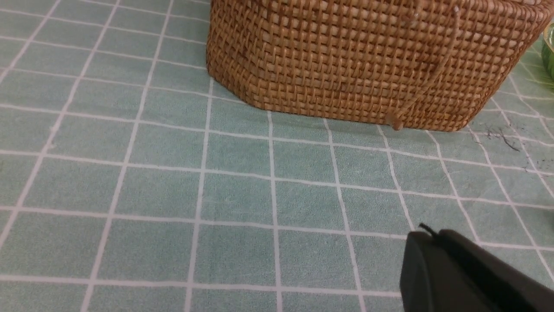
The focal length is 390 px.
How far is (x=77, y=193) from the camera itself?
0.234m

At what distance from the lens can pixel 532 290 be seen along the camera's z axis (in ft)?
0.276

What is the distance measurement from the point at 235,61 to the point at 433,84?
0.160 m

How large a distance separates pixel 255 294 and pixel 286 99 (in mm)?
160

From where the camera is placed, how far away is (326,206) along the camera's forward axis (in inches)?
10.84

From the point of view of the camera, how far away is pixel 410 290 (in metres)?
0.106

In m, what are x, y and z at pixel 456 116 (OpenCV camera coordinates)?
(0.158, -0.039, 0.351)

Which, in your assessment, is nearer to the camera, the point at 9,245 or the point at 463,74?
the point at 9,245

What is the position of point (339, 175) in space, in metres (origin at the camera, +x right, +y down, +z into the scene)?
(0.046, 0.011, 0.301)

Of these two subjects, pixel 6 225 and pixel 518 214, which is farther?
pixel 518 214

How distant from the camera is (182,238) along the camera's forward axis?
0.230 metres

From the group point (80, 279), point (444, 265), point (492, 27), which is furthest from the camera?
point (492, 27)

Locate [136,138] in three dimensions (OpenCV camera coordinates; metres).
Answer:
(-0.102, -0.016, 0.277)

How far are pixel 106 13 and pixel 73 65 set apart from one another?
9.4 centimetres

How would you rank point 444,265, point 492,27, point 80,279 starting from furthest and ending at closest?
1. point 492,27
2. point 80,279
3. point 444,265

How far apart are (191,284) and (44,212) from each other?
9.3cm

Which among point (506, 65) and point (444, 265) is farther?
point (506, 65)

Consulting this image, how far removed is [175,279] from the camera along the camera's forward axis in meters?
0.210

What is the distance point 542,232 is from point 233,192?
24.7 centimetres

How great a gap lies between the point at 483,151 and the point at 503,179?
0.036 meters

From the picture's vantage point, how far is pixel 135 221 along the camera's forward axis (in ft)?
0.753

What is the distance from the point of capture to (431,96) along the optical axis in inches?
12.87

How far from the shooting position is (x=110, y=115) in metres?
0.288
